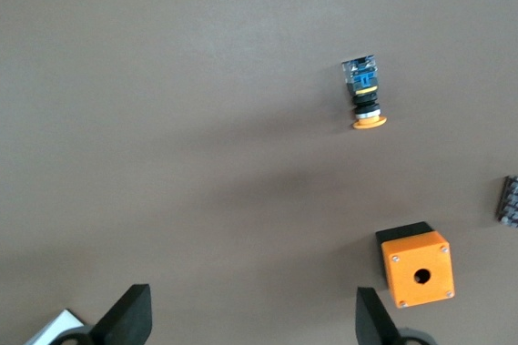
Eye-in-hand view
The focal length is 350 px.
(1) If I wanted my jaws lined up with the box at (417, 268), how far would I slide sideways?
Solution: Roughly 180 millimeters to the right for the box at (417, 268).
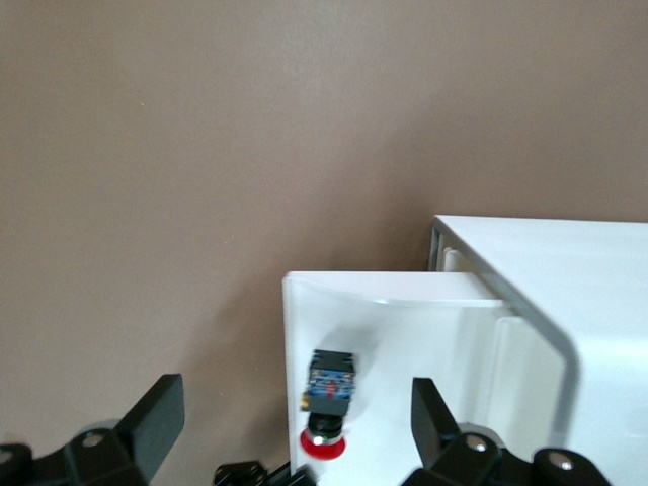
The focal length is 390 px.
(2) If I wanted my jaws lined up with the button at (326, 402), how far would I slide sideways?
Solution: Roughly 12 millimeters to the right for the button at (326, 402).
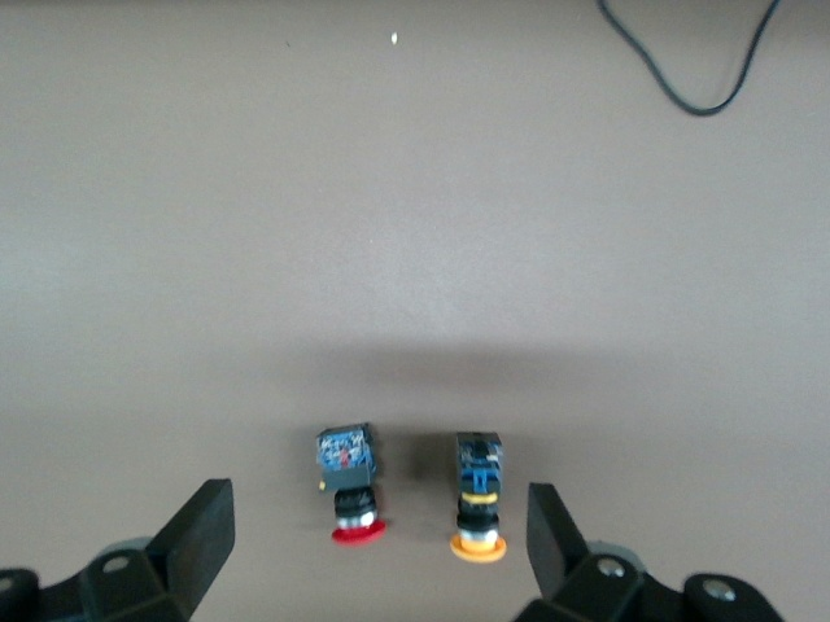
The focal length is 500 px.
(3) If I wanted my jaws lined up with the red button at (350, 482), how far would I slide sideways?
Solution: Roughly 34 millimeters to the left for the red button at (350, 482).
